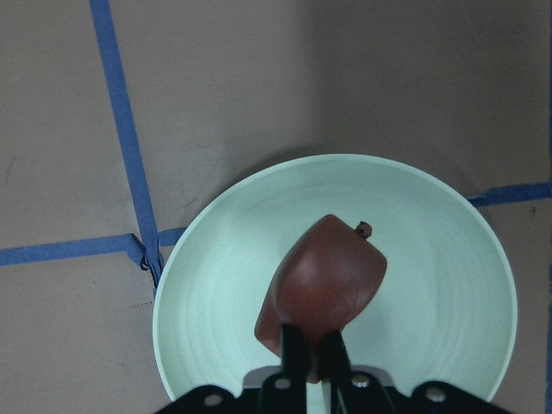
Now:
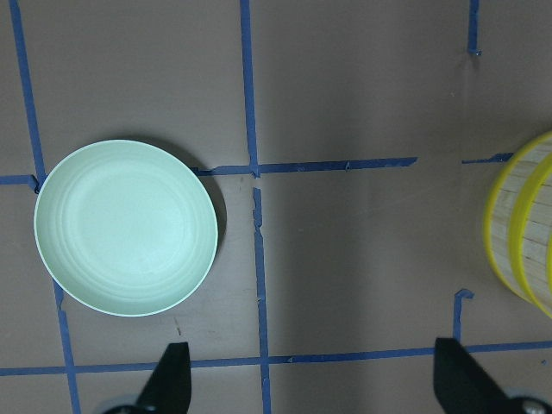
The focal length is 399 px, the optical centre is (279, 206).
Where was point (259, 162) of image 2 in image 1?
out of view
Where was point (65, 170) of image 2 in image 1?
[206, 225]
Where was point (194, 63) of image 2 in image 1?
out of view
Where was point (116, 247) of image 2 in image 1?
hidden
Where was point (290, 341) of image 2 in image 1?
out of view
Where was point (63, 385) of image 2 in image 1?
out of view
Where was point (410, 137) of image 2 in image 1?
out of view
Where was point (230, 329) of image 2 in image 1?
out of view
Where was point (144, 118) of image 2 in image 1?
[347, 111]
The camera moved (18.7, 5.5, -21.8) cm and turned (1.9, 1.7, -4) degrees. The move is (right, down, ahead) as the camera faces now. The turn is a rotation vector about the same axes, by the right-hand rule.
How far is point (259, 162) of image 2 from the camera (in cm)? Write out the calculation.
Match in image 1: out of view, so can't triangulate
Estimated depth ≈ 46.0 cm
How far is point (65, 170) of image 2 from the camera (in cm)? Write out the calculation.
Match in image 1: (206, 225)
Lens distortion: small
Corrected for the turn = (206, 225) rotated by (-1.9, -1.7, 4) degrees = (192, 233)
Parallax in x = 192 − 65 = 127 px
Pixels from centre = 192 − 279 = -87 px
Depth = (focal length × move right − pixels from centre × move ahead) / parallax = (399 × 18.7 − (-87) × (-21.8)) / 127 = (7461.3 − 1896.6) / 127 = 5564.7 / 127 = 43.8 cm
